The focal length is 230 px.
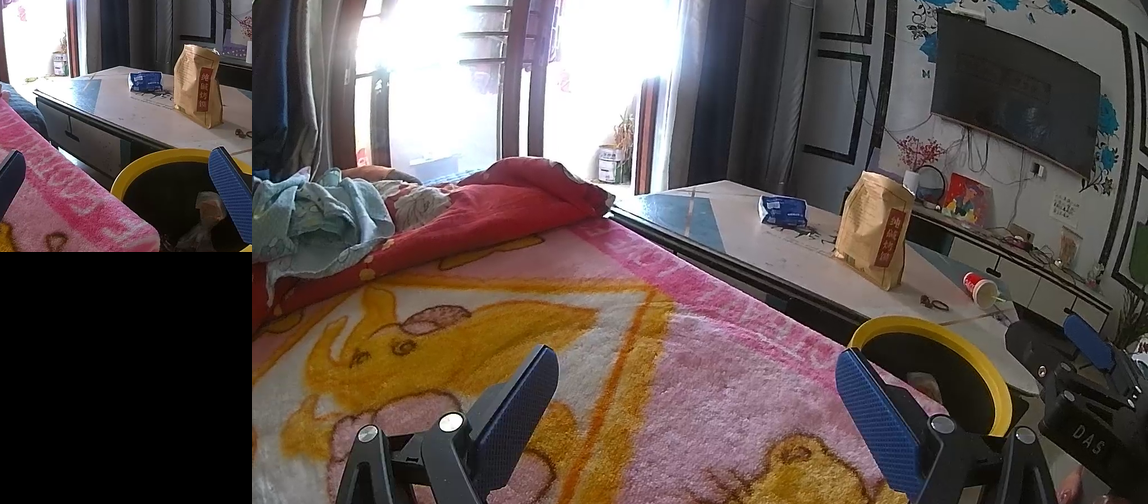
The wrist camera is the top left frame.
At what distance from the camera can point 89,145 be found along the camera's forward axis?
92.9cm

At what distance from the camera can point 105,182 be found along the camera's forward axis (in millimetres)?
980

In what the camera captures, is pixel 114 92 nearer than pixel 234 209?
No

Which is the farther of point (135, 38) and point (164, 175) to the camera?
point (135, 38)

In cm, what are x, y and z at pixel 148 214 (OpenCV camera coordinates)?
(4.8, 19.1, 45.8)

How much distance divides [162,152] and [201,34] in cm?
213.3

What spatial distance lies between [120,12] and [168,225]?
6.239 feet

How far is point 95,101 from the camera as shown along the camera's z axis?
3.121 ft

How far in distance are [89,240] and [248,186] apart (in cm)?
18.1

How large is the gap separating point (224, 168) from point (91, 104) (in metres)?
0.851

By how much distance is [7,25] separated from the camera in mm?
2036

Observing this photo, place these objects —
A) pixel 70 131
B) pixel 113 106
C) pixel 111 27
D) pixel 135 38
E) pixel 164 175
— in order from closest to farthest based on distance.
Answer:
1. pixel 164 175
2. pixel 113 106
3. pixel 70 131
4. pixel 111 27
5. pixel 135 38

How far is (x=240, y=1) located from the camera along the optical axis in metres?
1.745

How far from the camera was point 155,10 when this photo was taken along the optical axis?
201.9cm

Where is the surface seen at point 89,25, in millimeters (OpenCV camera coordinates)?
(-305, -841, 1751)

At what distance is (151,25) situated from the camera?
211.4 cm

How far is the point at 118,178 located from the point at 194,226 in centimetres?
23.1

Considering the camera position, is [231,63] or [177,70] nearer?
[177,70]

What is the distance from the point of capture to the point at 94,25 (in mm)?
1776

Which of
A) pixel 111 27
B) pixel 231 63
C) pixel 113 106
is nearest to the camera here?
pixel 113 106

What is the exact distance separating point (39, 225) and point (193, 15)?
2.450m

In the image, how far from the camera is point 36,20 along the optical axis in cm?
230.0

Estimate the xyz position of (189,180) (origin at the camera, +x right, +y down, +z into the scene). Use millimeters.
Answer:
(133, 116, 451)
